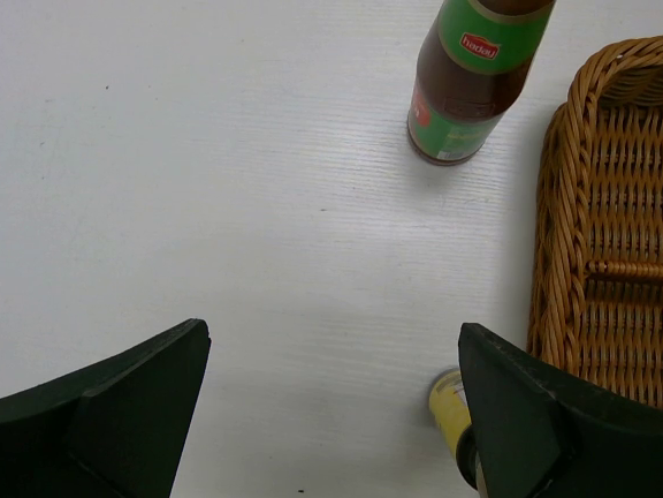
In this image, the red sauce bottle sits on the gripper's right.
In this image, the wicker tray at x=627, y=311 sits on the gripper's right.
The fingertips would draw even with the red sauce bottle after a forward move of 91 mm.
